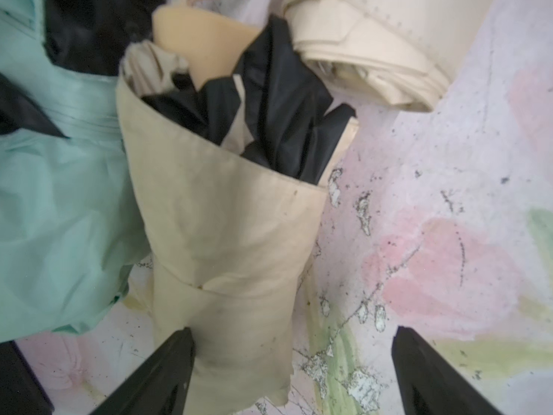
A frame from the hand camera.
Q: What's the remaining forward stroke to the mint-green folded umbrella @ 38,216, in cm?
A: 1.5 centimetres.
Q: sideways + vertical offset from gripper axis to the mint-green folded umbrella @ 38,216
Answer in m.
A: 0.090 metres left / 0.044 metres up.
